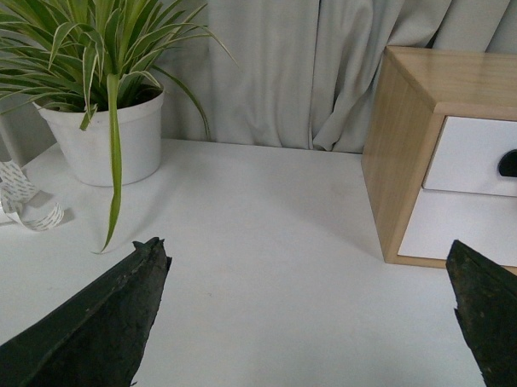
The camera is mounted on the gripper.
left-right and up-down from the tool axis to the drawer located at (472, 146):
18cm right and 6cm down
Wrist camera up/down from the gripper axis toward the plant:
up
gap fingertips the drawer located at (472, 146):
28cm
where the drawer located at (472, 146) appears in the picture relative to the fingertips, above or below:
above
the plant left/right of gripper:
left
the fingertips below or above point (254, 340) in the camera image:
above
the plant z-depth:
30cm
